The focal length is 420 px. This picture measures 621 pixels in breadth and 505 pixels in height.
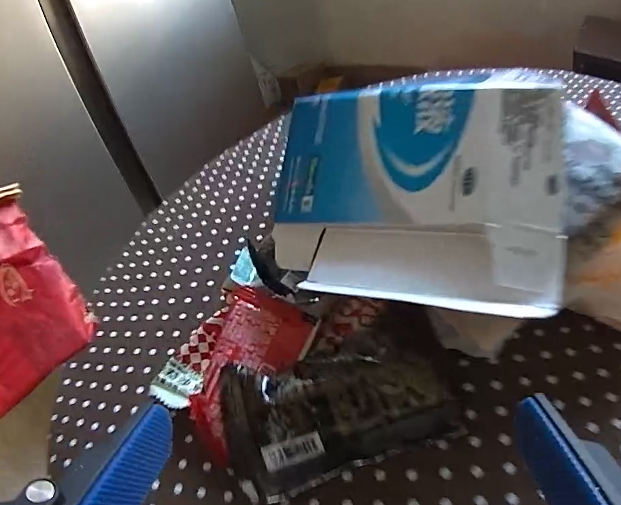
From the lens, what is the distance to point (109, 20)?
0.743m

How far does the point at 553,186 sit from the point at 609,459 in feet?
0.301

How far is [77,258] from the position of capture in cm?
85.7

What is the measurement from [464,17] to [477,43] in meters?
0.090

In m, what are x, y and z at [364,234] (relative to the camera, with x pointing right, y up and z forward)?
(0.021, 0.007, 0.165)

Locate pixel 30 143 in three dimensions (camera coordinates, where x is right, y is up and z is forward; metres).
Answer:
(-0.575, 0.230, 0.698)

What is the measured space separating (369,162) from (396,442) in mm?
113

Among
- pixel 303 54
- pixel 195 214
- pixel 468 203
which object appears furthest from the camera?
pixel 303 54

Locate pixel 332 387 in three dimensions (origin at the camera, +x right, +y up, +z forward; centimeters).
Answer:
(0.8, -5.1, 15.4)

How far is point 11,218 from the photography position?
0.155 metres

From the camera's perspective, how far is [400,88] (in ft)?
0.558

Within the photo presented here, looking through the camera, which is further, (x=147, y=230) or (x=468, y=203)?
(x=147, y=230)

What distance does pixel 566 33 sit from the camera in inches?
33.85

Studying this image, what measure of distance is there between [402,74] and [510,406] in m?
1.339

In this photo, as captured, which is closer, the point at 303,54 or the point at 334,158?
the point at 334,158

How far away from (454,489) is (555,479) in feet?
0.205

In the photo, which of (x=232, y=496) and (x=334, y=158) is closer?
(x=232, y=496)

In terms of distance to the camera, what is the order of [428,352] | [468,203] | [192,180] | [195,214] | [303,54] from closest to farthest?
[468,203] < [428,352] < [195,214] < [192,180] < [303,54]

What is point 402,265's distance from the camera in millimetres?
147

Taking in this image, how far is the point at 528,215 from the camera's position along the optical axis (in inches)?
4.94

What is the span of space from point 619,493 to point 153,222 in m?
0.327

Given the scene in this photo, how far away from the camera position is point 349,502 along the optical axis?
0.437ft

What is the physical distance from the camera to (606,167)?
5.14 inches
